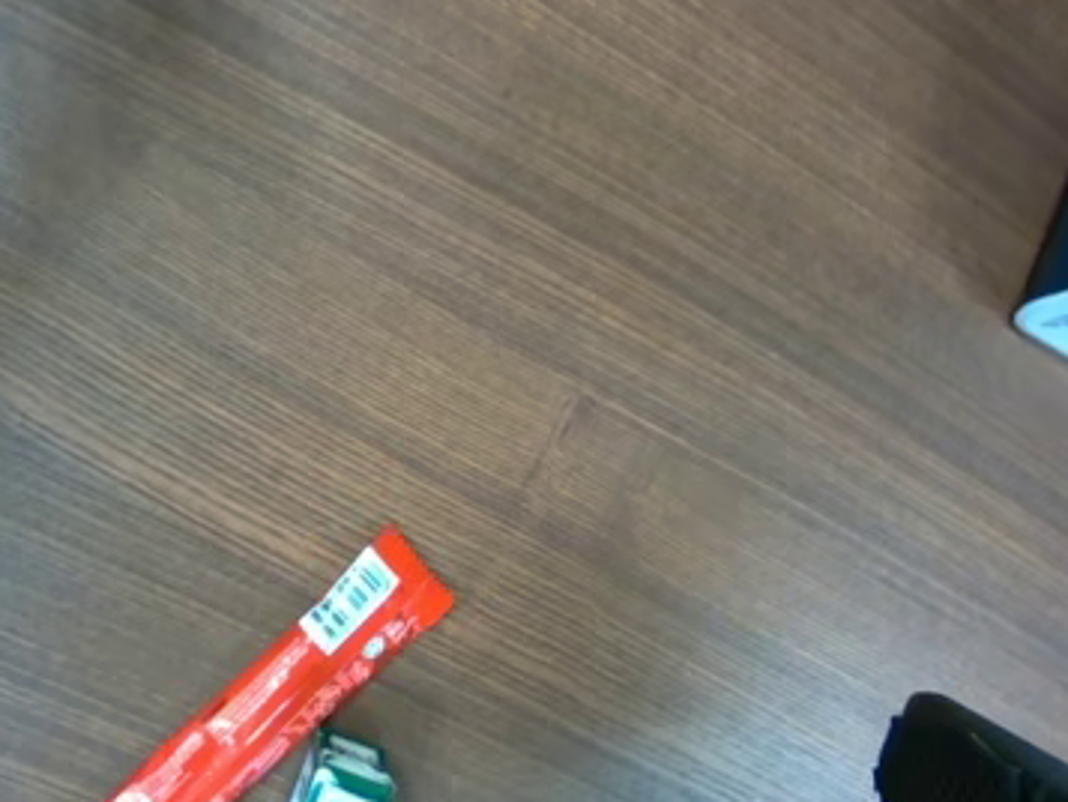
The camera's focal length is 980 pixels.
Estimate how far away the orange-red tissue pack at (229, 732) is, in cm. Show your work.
Actual span ≈ 2.6 cm
Endpoints: (207, 709), (264, 769)
Span in the image = sqrt((264 - 207)^2 + (769 - 709)^2) = 83 px
Distance = focal length * actual span / span in the image = 980 * 2.6 / 83 = 30.7 cm
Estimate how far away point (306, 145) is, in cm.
31.5
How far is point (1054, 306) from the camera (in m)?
0.353
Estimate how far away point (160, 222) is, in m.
0.305
